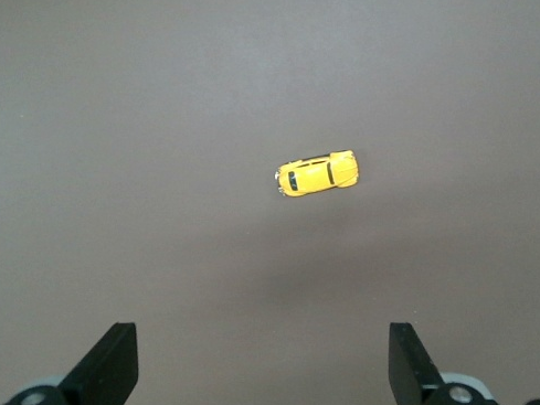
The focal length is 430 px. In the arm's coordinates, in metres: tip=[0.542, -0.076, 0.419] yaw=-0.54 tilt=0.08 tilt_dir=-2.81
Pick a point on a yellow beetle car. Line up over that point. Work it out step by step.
Yellow beetle car: at (318, 173)
Where the gripper would land: (298, 172)
Gap right in the image ≈ 0.026 m
Gap up in the image ≈ -0.002 m
Image right, in the arm's axes = (cos(yaw), sin(yaw)) = (cos(-0.54), sin(-0.54)) = (0.858, -0.514)
Image up, in the arm's axes = (-sin(yaw), cos(yaw)) = (0.514, 0.858)
Move = gap right * image right + gap up * image up = 0.026 * (0.858, -0.514) + (-0.002) * (0.514, 0.858) = (0.021, -0.015) m
Goal = tip + move = (0.542, -0.076) + (0.021, -0.015) = (0.563, -0.091) m
Length of the move = sqrt(0.021^2 + (-0.015)^2) = 0.026 m
Lined up before moving (within 0.02 m)? 0.026 >= 0.02, so no
